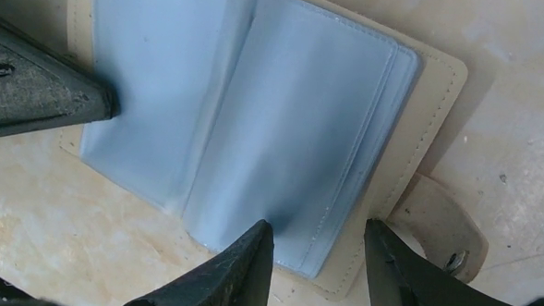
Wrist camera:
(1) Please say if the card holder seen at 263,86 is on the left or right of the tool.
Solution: Left.
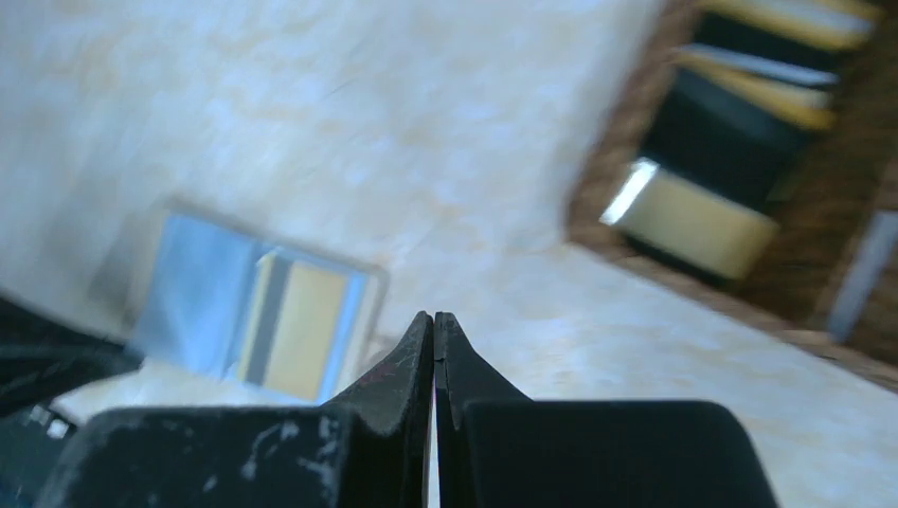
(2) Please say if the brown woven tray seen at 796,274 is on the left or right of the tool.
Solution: Right.
